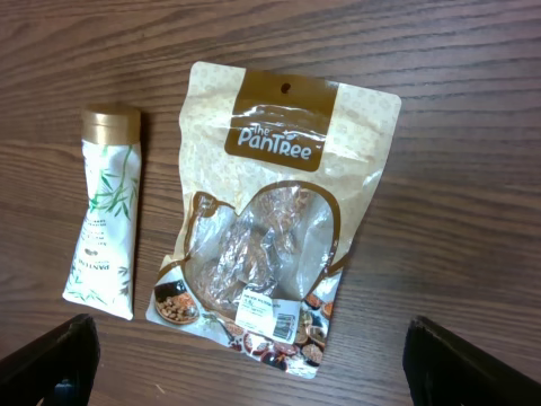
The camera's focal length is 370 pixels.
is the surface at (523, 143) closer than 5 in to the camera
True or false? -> False
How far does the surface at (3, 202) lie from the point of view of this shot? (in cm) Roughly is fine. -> 41 cm
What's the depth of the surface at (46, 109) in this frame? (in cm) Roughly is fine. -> 36 cm
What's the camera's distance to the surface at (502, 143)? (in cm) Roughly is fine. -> 24 cm
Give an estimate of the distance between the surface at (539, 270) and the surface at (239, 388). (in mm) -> 265 mm
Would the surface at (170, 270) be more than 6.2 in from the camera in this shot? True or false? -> True
